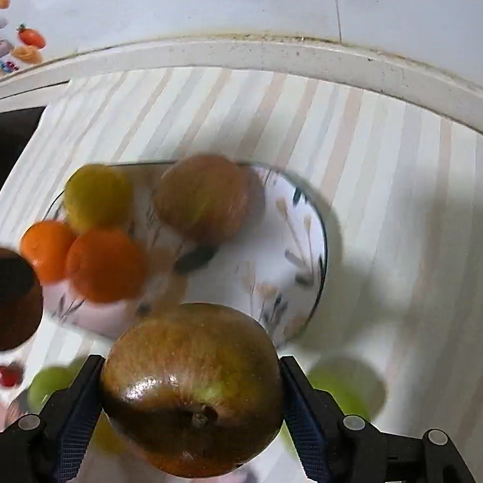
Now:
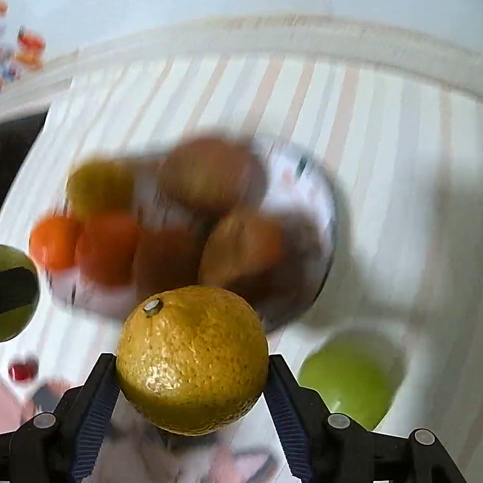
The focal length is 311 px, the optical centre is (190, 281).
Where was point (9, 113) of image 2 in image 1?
[4, 108]
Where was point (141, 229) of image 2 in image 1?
[133, 245]
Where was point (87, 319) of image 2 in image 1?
[74, 332]
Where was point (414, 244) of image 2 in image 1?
[404, 274]
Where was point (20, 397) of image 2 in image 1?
[5, 400]
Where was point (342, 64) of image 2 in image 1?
[345, 87]
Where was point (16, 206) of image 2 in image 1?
[7, 206]
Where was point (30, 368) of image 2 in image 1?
[16, 373]
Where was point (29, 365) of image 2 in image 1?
[15, 370]
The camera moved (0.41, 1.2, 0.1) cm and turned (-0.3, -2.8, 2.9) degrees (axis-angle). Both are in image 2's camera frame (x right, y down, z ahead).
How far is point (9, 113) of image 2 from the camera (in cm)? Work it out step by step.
Same point in image 1: (4, 108)
Lens distortion: too large to triangulate
Estimated depth: about 53.1 cm
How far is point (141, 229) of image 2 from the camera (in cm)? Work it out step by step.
Same point in image 1: (133, 245)
Lens distortion: small
With the camera's turn undone = (133, 245) rotated by (0.3, 2.8, -2.9) degrees = (147, 246)
Shift in y = 246 - 229 = 17 px
Pixels from centre = 246 - 281 = -35 px
Depth = (focal length * move down - pixels from centre * move ahead) / shift = (311 * 1.2 - (-35) * 0.1) / 17 = (373.2 - (-3.5)) / 17 = 376.7 / 17 = 22.2 cm
